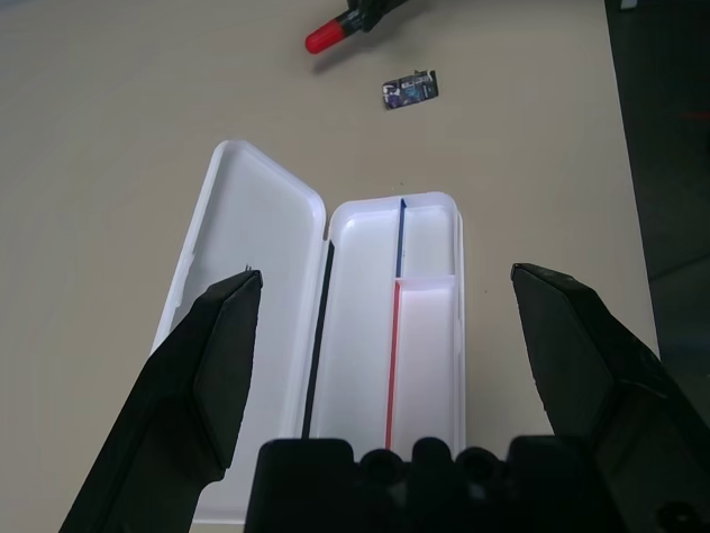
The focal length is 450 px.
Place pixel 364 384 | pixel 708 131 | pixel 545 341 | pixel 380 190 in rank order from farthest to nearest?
pixel 708 131
pixel 380 190
pixel 364 384
pixel 545 341

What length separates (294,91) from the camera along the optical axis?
15.94 inches

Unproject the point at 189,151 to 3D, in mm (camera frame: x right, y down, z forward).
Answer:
(-153, -106, 407)

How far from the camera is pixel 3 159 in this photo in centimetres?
49.3

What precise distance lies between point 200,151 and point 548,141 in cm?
29.2

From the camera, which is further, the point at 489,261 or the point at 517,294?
the point at 489,261

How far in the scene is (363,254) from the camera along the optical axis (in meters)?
0.29

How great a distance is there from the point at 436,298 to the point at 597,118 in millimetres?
171

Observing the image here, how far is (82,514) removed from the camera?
0.197 feet

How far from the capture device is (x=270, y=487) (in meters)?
0.06

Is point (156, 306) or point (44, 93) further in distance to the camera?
point (44, 93)

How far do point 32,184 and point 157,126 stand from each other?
5.83 inches

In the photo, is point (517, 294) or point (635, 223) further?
point (635, 223)

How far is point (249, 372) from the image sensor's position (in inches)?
4.36

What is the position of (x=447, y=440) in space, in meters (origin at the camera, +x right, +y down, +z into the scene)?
(0.048, 0.089, 0.227)

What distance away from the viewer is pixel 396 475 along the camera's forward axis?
0.06m

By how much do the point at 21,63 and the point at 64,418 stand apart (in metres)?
0.55

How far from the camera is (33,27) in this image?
2.131 feet

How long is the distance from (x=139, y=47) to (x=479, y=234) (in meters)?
0.48

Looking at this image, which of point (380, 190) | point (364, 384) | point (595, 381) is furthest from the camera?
point (380, 190)

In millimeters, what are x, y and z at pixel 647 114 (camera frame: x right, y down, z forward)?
(785, -409, 1179)

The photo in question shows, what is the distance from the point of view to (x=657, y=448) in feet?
0.23

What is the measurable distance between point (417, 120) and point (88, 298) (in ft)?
0.98
